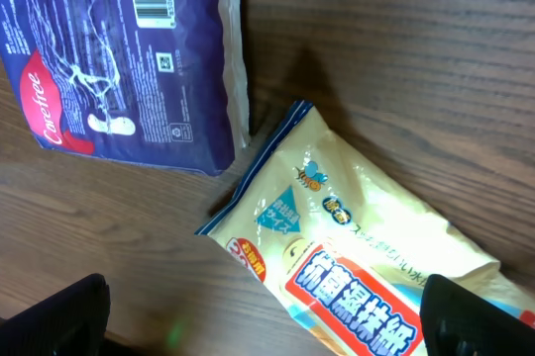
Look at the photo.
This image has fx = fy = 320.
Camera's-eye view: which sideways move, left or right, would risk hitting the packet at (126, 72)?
left
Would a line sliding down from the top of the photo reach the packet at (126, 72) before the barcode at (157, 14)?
no
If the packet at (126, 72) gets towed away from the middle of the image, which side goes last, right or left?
right
